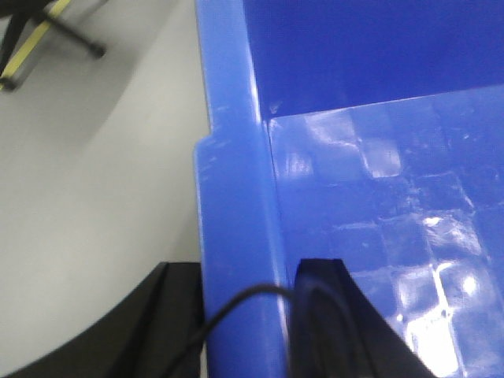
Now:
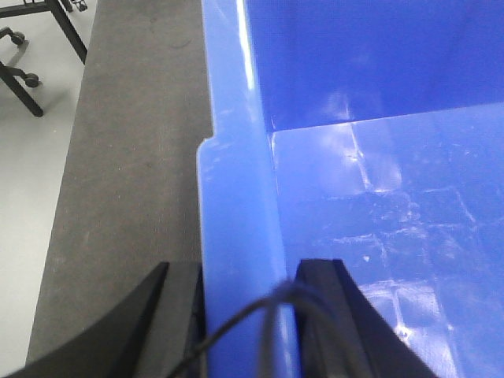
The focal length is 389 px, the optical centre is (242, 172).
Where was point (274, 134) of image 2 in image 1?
[272, 120]
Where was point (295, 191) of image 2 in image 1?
[296, 186]
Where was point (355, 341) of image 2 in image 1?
on the gripper
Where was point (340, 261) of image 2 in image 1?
on the gripper
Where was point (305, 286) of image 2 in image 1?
on the gripper
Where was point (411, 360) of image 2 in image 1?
on the gripper
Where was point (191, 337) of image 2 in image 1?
on the gripper
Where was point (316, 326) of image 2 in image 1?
on the gripper
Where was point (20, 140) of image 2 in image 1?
out of view
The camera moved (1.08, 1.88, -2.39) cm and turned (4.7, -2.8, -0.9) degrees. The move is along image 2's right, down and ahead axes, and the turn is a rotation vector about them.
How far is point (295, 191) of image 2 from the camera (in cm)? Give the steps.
Match in image 1: (296, 186)
Lens distortion: small
Without the rotation = (296, 186) rotated by (-4.7, 2.8, 0.9) degrees = (315, 219)
Parallax in y = 219 - 191 = 28 px
Pixels from centre = 219 - 172 = 47 px
Depth = (focal length · move down - pixels from centre · move ahead) / parallax = (389 · 1.88 - 47 · (-2.39)) / 28 = (731.32 - (-112.33)) / 28 = 843.65 / 28 = 30.1 cm
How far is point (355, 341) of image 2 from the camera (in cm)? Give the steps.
Match in image 1: it moves with the camera, so can't triangulate
Depth by eye ≈ 7.4 cm
